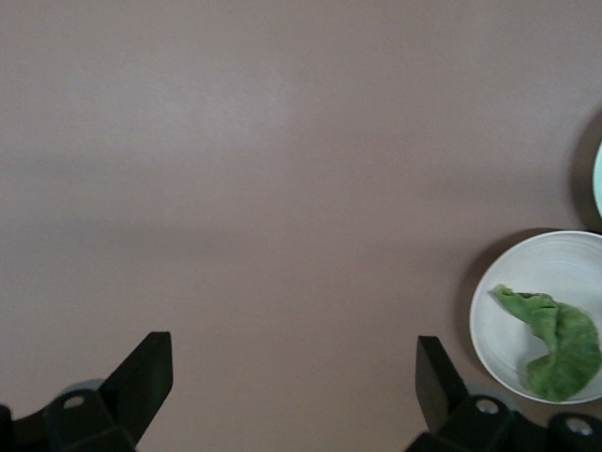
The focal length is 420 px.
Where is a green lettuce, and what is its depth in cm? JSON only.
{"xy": [559, 374], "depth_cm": 46.0}
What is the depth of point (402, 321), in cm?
49.4
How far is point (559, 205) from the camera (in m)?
0.46
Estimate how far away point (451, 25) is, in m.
0.45
